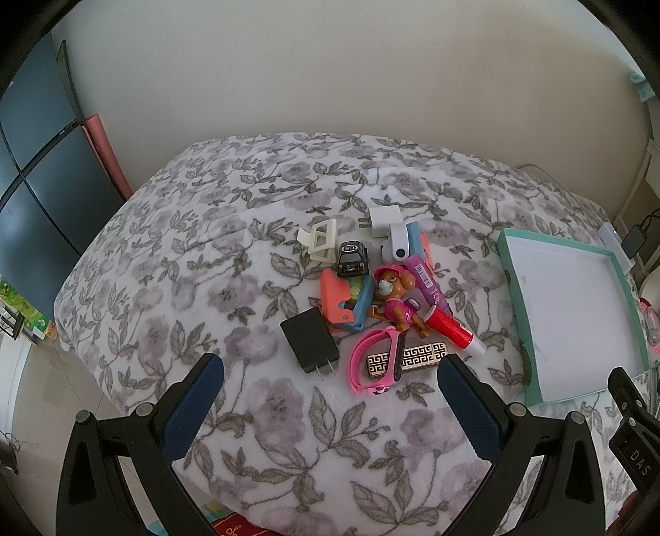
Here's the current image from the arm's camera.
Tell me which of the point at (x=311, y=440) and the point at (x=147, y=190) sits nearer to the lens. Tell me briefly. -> The point at (x=311, y=440) sits closer.
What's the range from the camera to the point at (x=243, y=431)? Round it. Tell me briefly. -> The point at (x=243, y=431) sits about 21 cm away.
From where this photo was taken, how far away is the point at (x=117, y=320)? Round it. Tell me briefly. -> Approximately 30 cm.
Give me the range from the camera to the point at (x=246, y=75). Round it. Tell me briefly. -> It's roughly 49 cm from the lens.
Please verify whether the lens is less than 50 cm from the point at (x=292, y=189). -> yes
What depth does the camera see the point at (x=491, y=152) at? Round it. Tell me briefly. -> Around 44 cm.
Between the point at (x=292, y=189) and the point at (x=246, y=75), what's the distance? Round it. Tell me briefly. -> Looks like 44 cm.
